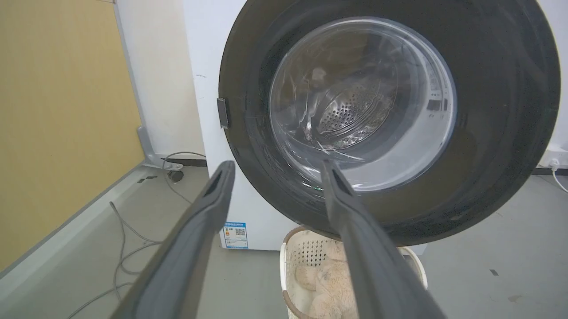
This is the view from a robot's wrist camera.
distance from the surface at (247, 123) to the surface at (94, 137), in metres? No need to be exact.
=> 0.74 m
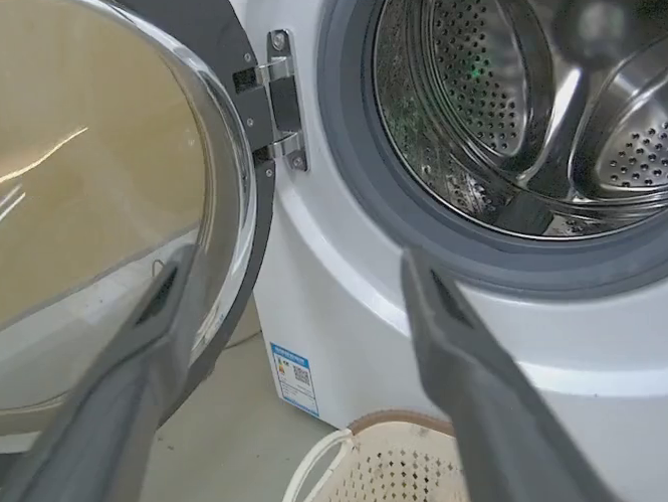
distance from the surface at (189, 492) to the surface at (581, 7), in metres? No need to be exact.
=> 0.83 m
